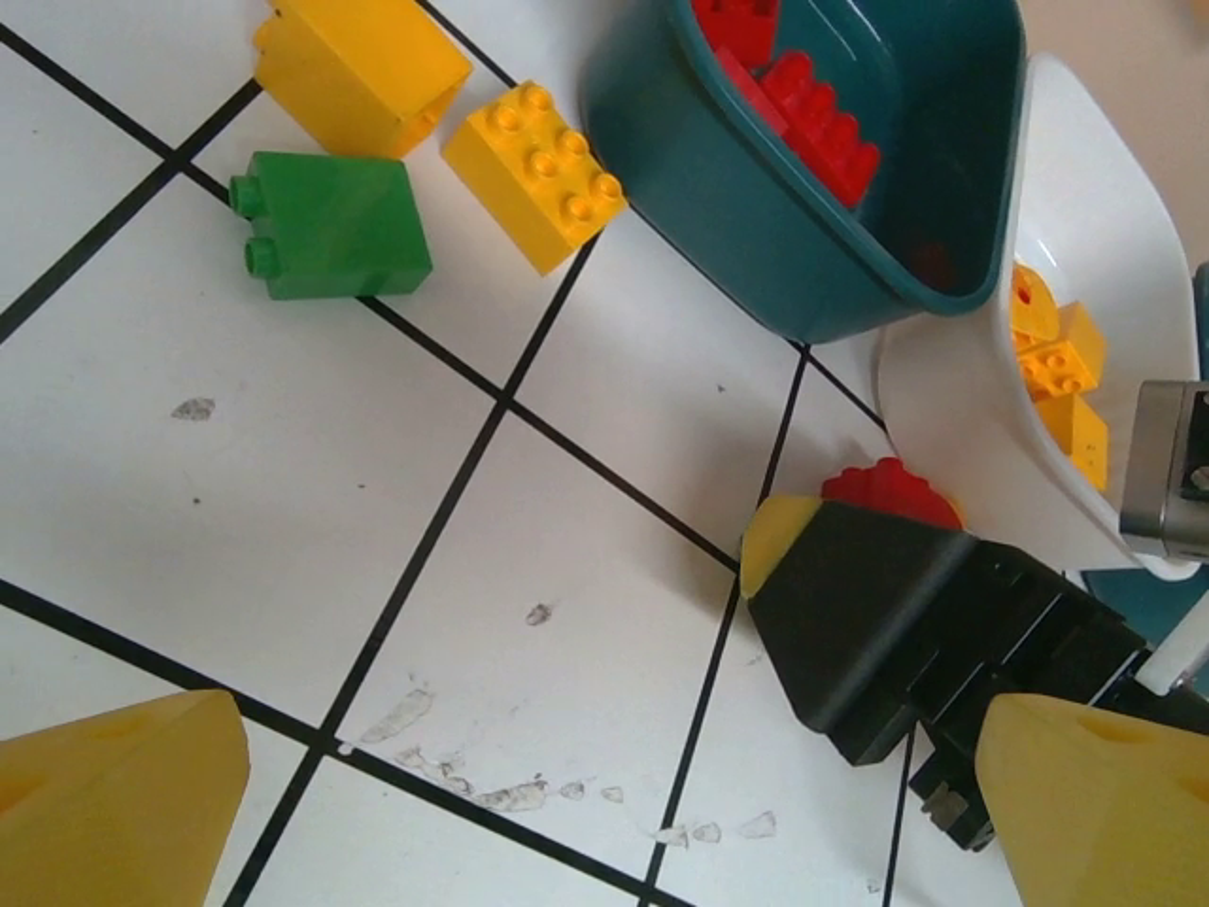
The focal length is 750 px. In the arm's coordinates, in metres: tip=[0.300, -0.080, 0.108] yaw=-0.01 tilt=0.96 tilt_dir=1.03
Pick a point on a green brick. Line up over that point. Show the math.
Green brick: at (331, 227)
Where the gripper would land: (353, 719)
Gap right in the picture ≈ -0.023 m
Gap up in the picture ≈ 0.114 m
Picture right, in the arm's axes = (cos(yaw), sin(yaw)) = (cos(-0.01), sin(-0.01)) = (1.000, -0.010)
Picture up, in the arm's axes = (-sin(yaw), cos(yaw)) = (0.010, 1.000)
Move = gap right × picture right + gap up × picture up = -0.023 × (1.000, -0.010) + 0.114 × (0.010, 1.000) = (-0.022, 0.114) m
Goal = tip + move = (0.300, -0.080) + (-0.022, 0.114) = (0.278, 0.034) m
Length of the move = √((-0.022)² + 0.114²) = 0.116 m
Lined up already (within 0.02 m)? 0.116 ≥ 0.02, so no
